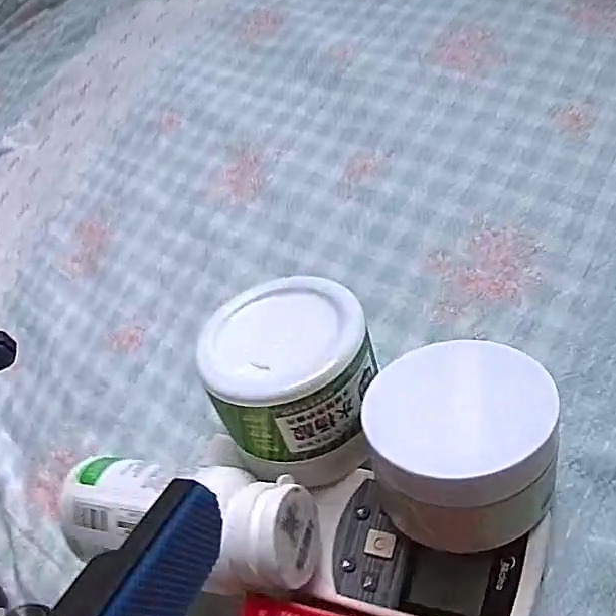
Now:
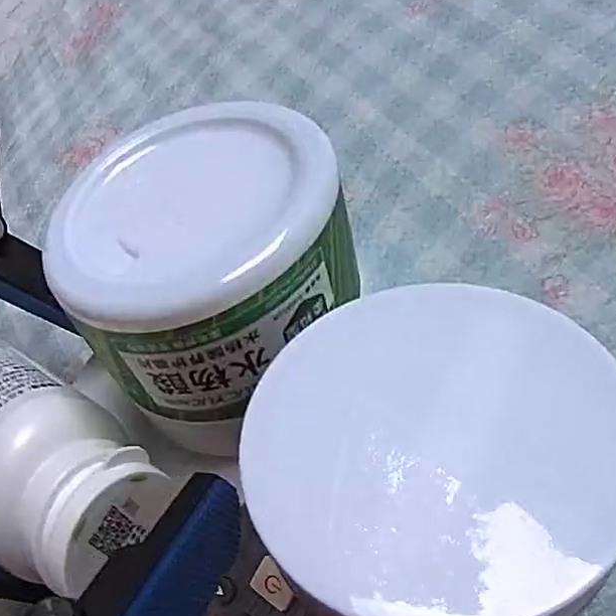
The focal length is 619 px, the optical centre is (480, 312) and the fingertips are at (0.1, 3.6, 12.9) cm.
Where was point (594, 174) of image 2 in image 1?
[485, 273]
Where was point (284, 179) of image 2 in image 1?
[333, 313]
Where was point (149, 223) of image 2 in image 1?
[264, 351]
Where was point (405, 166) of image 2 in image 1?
[375, 297]
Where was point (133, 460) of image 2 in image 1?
[288, 481]
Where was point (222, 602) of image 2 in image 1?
[349, 570]
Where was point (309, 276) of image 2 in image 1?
[364, 358]
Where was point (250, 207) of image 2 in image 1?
[321, 331]
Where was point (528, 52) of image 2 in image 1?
[426, 210]
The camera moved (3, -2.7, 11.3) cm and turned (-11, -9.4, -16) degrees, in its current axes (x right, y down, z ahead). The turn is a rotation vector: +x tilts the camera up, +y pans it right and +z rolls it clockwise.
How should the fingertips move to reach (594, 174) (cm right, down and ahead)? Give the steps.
Match in image 1: (485, 273)
Lens distortion: too large to triangulate
Depth by eye ~ 16.0 cm
Right of the camera = (x - centre x) * depth / focal length = (594 - 480) * 16.0 / 619 = 2.9 cm
Down from the camera = (y - centre y) * depth / focal length = (174 - 312) * 16.0 / 619 = -3.6 cm
Offset = (right, down, depth) - fingertips = (2.9, -3.6, 16.0) - (0.1, 3.6, 12.9) = (2.8, -7.2, 3.1) cm
Between the fingers? no
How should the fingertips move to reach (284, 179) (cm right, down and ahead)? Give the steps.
Match in image 1: (333, 313)
Lens distortion: small
With the camera's turn undone = (333, 313) rotated by (11, 9.4, 16) degrees = (456, 169)
Shift in x = 456 - 284 = 172 px
Pixels from centre = 456 - 480 = -24 px
Depth = (focal length * move right - pixels from centre * move ahead) / shift = (619 * 3 - (-24) * 11.3) / 172 = (1857 - (-271.2)) / 172 = 2128.2 / 172 = 12.4 cm
Right of the camera ~ -4.1 cm
Down from the camera ~ -2.8 cm
Offset = (right, down, depth) - fingertips = (-4.1, -2.8, 12.4) - (0.1, 3.6, 12.9) = (-4.2, -6.4, -0.5) cm
Between the fingers? no
